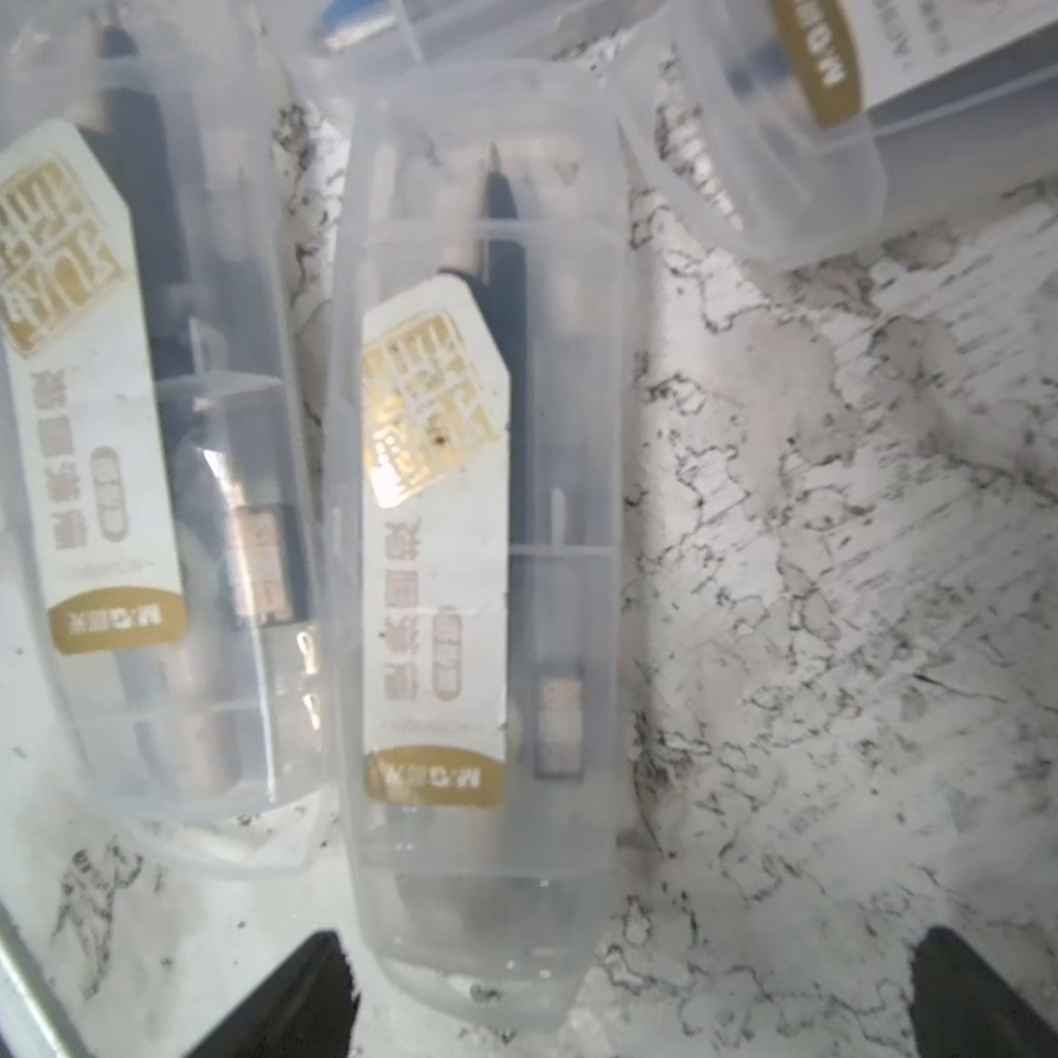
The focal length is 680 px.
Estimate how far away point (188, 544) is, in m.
0.106
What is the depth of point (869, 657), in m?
0.118
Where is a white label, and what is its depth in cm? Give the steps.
Location: (54, 210)
Edge pixels: (11, 396), (150, 374)
Span in pixels = sqrt((150 - 11)**2 + (396 - 374)**2) = 141 px
Real span ~ 2.2 cm
Depth = focal length * real span / span in pixels = 680 * 2.2 / 141 = 10.6 cm
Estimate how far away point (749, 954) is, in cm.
12.1
